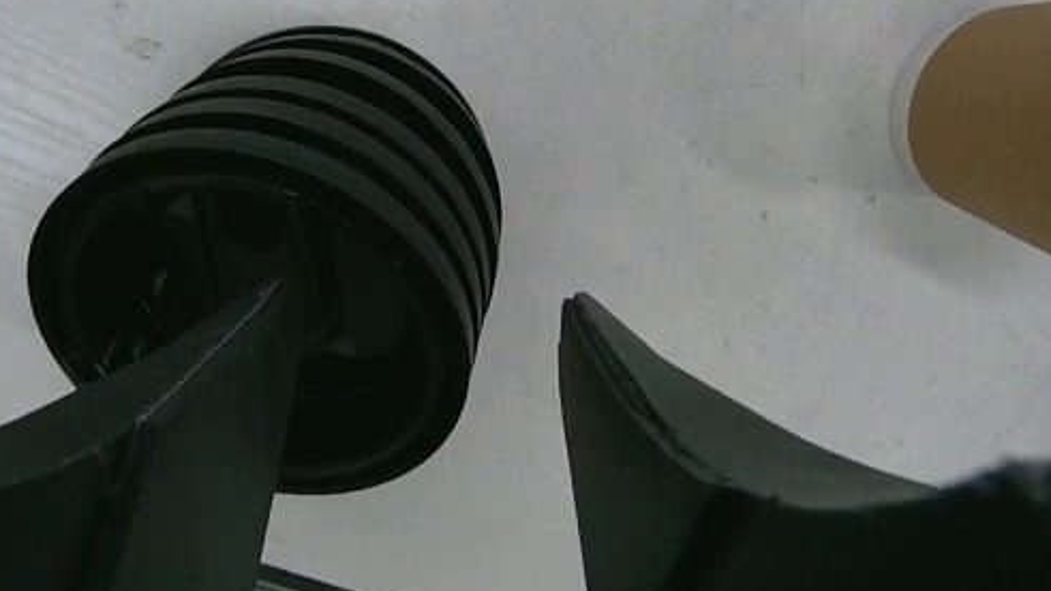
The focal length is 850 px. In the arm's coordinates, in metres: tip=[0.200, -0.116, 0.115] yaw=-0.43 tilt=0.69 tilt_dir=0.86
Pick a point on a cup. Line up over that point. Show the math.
Cup: pixel (1017, 108)
Where the gripper would land: (418, 286)
Error right in the image ≈ 0.162 m
Error up in the image ≈ 0.025 m
Image right, in the arm's axes = (cos(yaw), sin(yaw)) = (cos(-0.43), sin(-0.43)) = (0.909, -0.417)
Image up, in the arm's axes = (-sin(yaw), cos(yaw)) = (0.417, 0.909)
Move = error right × image right + error up × image up = 0.162 × (0.909, -0.417) + 0.025 × (0.417, 0.909) = (0.158, -0.045) m
New position = tip + move = (0.200, -0.116) + (0.158, -0.045) = (0.358, -0.161) m
Length of the move = √(0.158² + (-0.045)²) = 0.164 m
Lined up before the move (within 0.02 m)? 0.164 ≥ 0.02, so no
